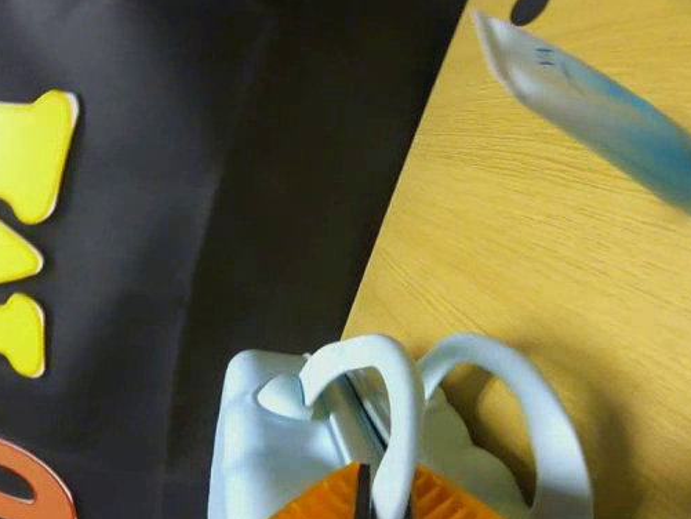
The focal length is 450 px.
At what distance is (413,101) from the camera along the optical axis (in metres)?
0.46

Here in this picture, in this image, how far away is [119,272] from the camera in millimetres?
410

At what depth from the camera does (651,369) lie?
16.5 cm

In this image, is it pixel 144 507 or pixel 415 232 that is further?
pixel 144 507

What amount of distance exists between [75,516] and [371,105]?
2.535 feet

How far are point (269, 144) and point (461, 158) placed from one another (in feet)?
0.61

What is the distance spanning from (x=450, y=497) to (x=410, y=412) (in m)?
0.03

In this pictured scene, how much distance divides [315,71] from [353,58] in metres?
0.04

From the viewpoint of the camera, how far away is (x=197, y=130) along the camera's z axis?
39.8 centimetres

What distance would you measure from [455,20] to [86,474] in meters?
0.81

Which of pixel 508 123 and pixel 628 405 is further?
pixel 508 123

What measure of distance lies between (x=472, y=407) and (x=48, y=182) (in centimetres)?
44.6

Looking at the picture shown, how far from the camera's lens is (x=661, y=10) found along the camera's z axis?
188 millimetres

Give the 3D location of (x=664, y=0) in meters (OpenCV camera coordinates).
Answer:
(0.203, -0.201, 0.185)

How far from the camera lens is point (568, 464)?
0.13 meters

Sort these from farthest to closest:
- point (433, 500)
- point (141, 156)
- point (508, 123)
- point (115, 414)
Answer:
point (115, 414) → point (141, 156) → point (508, 123) → point (433, 500)

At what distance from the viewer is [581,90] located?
0.11 metres

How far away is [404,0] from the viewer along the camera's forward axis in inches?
16.30

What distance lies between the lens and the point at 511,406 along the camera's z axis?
0.748ft

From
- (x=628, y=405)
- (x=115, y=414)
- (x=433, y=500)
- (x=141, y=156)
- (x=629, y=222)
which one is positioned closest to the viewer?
(x=433, y=500)

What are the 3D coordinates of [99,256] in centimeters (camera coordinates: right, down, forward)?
(-25.1, -0.7, 40.2)

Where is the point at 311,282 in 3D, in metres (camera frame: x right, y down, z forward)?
(-0.038, 0.028, 0.476)

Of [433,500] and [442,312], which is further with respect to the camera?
[442,312]
